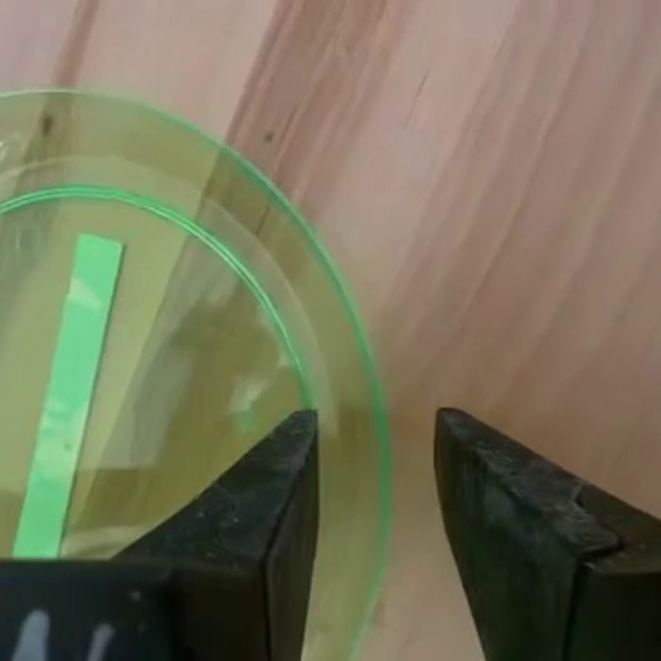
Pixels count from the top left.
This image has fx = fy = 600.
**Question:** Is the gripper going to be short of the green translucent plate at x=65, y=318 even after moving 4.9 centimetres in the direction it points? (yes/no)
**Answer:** No

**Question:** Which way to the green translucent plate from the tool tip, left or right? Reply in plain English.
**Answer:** I'm going with left.

